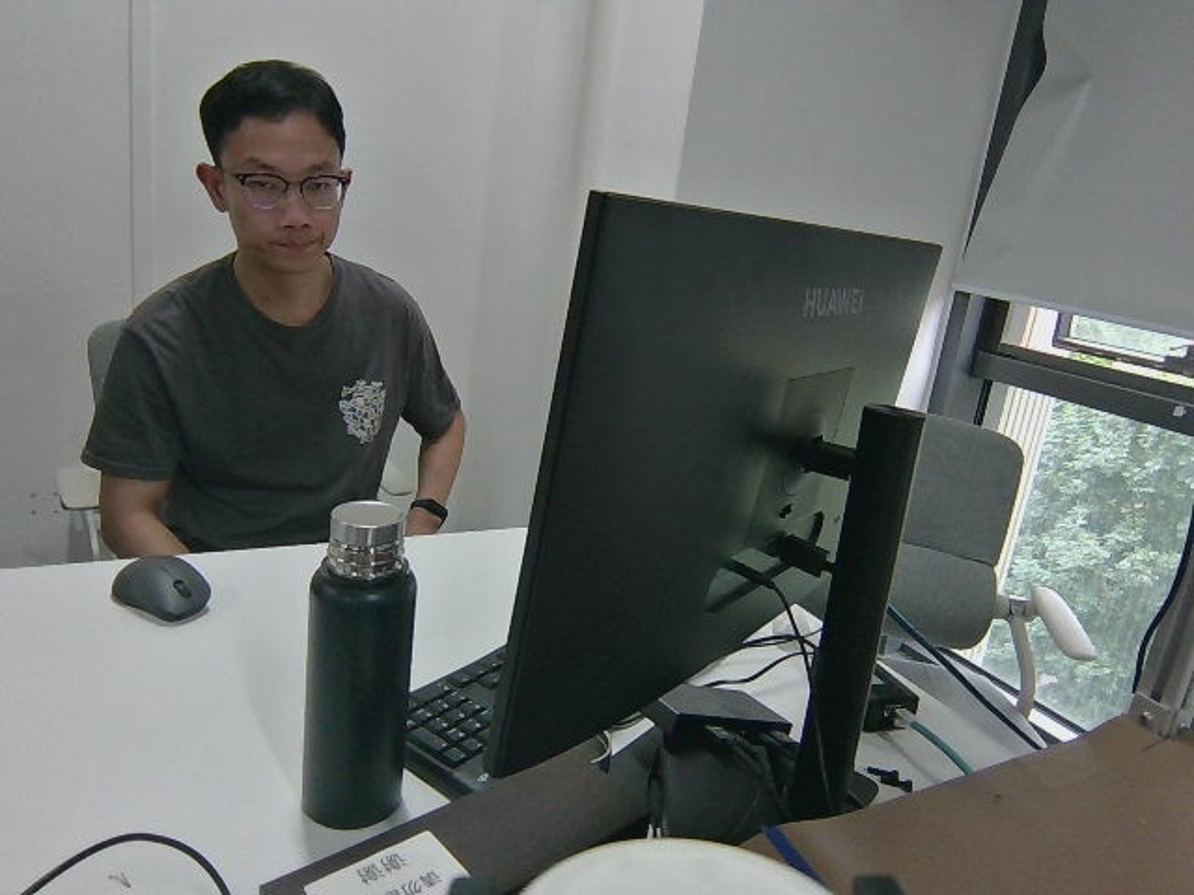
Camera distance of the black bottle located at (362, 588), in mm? 557
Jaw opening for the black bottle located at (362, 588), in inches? 2.6
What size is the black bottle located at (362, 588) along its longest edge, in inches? 9.0
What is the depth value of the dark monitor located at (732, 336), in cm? 49.2
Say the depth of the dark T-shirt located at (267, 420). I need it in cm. 117.6
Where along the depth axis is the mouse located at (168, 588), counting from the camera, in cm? 84.5
